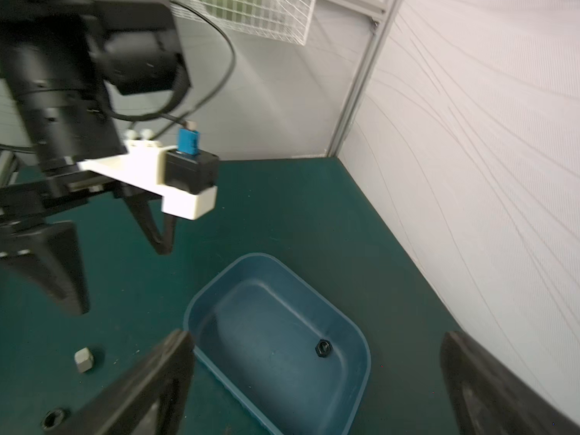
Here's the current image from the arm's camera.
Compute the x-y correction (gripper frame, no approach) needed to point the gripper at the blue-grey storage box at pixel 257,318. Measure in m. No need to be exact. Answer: The gripper should go 0.09 m to the left and 0.27 m down.
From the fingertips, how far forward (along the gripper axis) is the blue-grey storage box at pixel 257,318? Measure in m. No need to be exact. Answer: Approx. 0.24 m.
